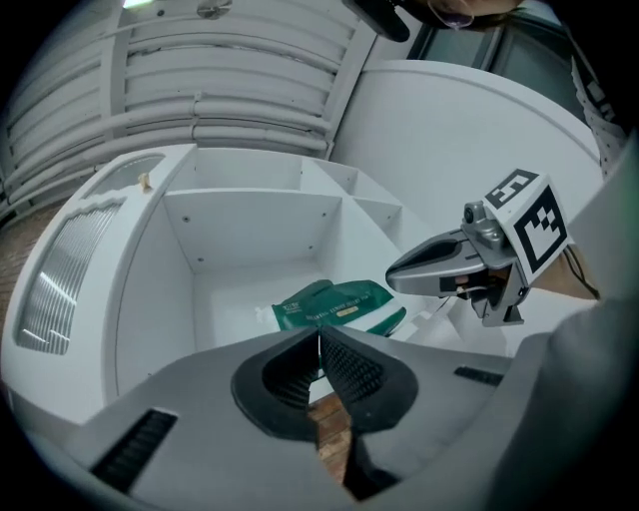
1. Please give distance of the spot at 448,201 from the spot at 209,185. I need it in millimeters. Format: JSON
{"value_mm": 1058}
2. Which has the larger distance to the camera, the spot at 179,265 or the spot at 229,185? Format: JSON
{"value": "spot at 229,185"}
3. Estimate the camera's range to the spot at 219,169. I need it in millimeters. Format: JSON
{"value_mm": 418}
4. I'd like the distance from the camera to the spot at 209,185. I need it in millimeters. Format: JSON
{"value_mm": 437}
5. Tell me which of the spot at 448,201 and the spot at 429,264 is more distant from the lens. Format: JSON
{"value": "spot at 448,201"}
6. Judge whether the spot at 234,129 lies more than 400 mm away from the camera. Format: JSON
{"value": true}
